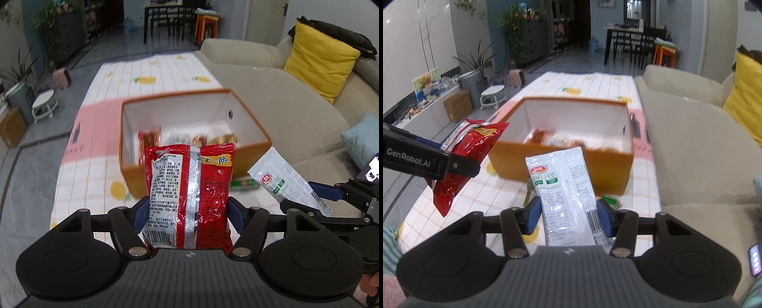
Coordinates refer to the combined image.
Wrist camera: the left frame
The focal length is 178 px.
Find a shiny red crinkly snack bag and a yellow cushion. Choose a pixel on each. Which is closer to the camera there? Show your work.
Shiny red crinkly snack bag: at (189, 196), depth ~ 12.8 cm
Yellow cushion: at (320, 64), depth ~ 66.1 cm
Depths: 12.8 < 66.1
Closer: shiny red crinkly snack bag
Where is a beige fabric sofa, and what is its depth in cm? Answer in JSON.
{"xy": [284, 99], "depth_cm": 64.7}
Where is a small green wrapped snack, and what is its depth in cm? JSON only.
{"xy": [244, 184], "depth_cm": 36.1}
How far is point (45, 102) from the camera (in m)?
1.034
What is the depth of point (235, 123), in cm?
45.8
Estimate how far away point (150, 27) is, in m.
2.983
